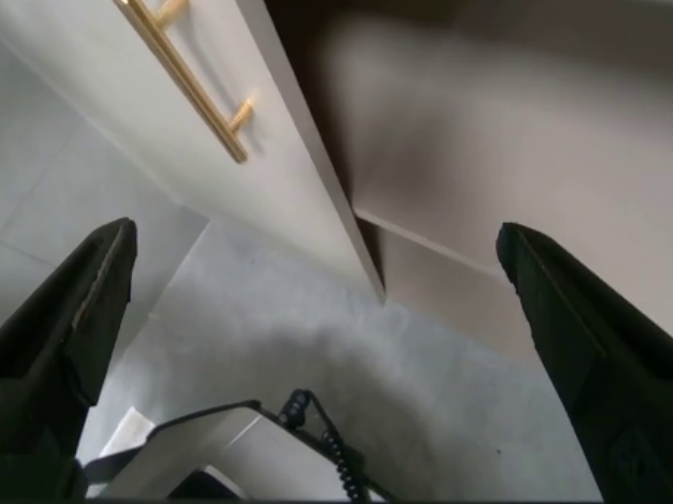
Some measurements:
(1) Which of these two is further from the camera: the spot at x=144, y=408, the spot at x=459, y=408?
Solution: The spot at x=144, y=408
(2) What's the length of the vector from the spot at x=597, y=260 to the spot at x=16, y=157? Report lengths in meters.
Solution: ~0.674 meters
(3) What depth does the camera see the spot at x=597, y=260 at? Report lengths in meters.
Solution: ~0.391 meters
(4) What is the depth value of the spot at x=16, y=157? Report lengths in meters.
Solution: ~0.598 meters
